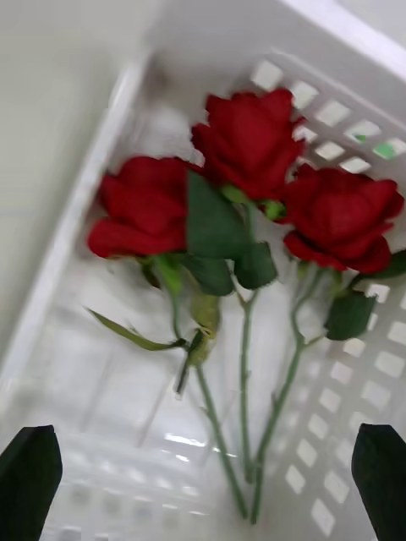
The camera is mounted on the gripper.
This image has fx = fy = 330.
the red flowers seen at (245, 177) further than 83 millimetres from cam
yes
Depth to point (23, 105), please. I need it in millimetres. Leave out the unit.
246
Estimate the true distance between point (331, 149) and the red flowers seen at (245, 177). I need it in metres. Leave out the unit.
0.096
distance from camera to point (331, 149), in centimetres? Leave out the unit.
25.3
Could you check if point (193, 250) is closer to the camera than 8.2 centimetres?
no
